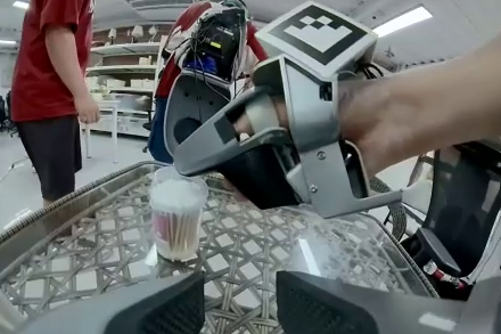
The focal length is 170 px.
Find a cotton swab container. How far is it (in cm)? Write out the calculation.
Pixel: (178, 197)
Opposite edges: (151, 209), (200, 219)
Size in pixels = √((200 - 151)² + (219 - 209)²) = 50 px
True size ≈ 5.3 cm
Depth = focal length × true size / size in pixels = 170 × 5.3 / 50 = 18.0 cm
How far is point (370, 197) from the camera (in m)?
0.119
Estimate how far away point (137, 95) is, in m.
2.718
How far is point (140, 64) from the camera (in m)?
2.572
